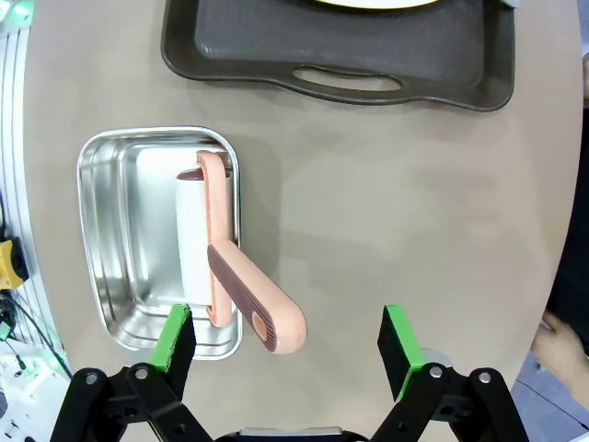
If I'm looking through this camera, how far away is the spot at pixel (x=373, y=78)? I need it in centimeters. 24.9 cm
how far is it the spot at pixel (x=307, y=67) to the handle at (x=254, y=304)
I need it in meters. 0.186 m
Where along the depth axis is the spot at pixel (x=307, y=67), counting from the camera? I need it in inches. 9.5 in
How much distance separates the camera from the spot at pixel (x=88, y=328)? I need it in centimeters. 31.5 cm
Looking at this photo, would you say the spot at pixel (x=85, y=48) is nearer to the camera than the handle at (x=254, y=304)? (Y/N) N
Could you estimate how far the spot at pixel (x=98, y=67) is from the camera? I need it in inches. 9.5 in
